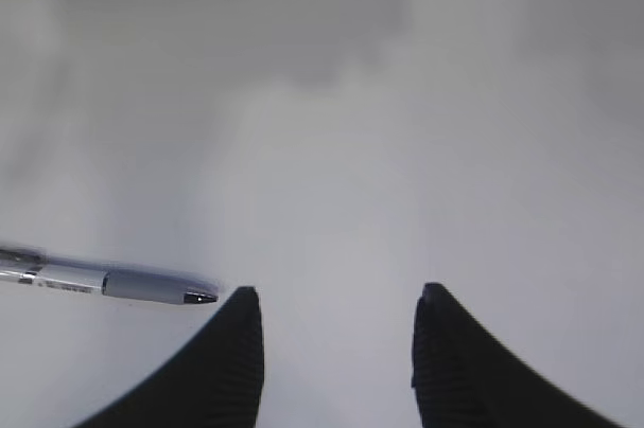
| camera-to-grey pen distance | 25.9 cm |
| sideways move to the grey pen | Left 15.3 cm |
